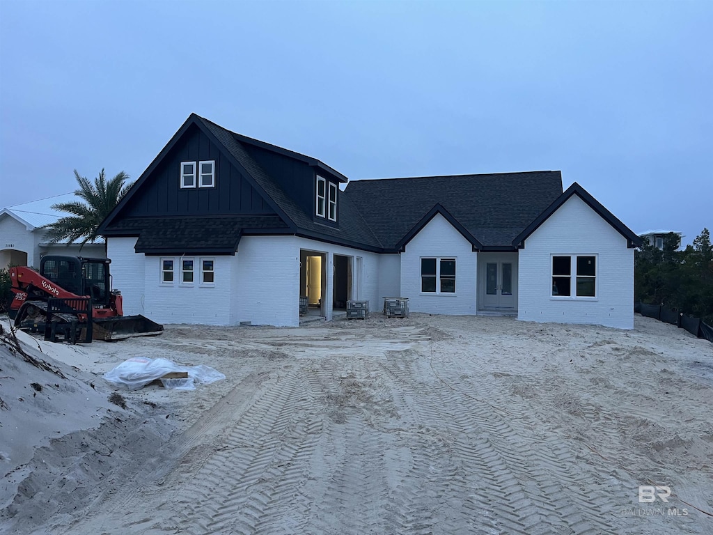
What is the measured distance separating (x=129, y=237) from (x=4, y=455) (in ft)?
55.2

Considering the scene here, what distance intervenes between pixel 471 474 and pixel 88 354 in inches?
353

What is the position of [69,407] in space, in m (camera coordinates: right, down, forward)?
(-3.30, 1.60, 6.14)

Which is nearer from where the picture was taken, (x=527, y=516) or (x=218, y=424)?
(x=527, y=516)

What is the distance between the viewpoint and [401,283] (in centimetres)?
2527

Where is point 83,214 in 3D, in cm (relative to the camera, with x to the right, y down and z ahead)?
(-1466, -283, 2873)

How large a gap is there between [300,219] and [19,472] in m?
14.9

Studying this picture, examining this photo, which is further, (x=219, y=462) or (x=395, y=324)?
(x=395, y=324)

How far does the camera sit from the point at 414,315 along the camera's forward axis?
2353 centimetres

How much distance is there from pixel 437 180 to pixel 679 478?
90.3 feet

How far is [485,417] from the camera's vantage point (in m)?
7.38

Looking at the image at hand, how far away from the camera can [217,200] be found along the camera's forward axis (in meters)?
19.4

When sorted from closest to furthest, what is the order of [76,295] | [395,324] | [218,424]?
[218,424], [76,295], [395,324]

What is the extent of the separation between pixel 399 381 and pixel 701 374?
6.15 metres

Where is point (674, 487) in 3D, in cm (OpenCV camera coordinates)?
(305, 212, 513)

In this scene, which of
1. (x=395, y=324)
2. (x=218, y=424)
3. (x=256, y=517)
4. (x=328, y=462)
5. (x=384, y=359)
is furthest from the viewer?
(x=395, y=324)

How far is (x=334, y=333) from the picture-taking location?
54.6ft

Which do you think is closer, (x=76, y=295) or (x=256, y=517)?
(x=256, y=517)

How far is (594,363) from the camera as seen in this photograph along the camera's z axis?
38.7 ft

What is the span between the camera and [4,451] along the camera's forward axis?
15.3ft

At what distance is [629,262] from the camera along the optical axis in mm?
19891

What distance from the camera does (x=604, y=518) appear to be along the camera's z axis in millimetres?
4461

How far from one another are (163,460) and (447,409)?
13.1ft
